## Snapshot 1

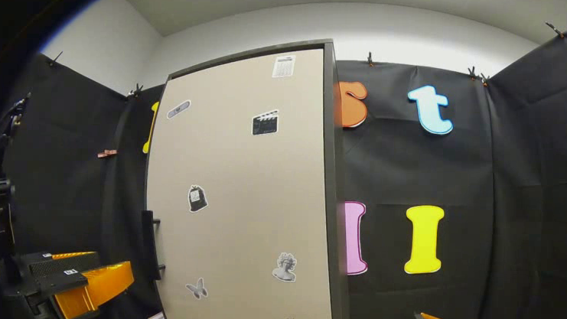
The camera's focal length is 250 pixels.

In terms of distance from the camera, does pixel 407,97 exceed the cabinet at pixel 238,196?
yes
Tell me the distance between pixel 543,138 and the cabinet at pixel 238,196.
approximately 0.831 m
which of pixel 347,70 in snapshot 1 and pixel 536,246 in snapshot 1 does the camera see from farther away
pixel 347,70 in snapshot 1
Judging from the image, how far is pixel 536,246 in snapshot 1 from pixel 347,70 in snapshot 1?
approximately 0.992 m
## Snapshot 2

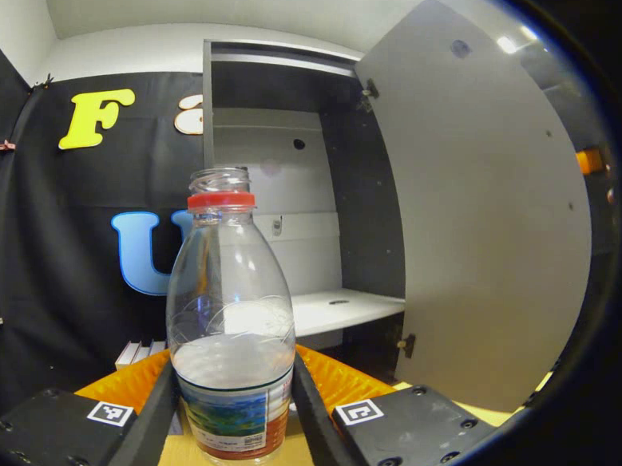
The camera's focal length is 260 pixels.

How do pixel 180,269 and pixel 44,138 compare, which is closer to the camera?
pixel 180,269
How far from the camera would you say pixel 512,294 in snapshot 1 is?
approximately 0.392 m
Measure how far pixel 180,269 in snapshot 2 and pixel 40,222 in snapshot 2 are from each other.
approximately 0.889 m
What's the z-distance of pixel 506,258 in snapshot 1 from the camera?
approximately 0.485 m
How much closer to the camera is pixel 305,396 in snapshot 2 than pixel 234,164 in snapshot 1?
0.294 m
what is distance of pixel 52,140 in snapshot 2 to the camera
approximately 0.499 m
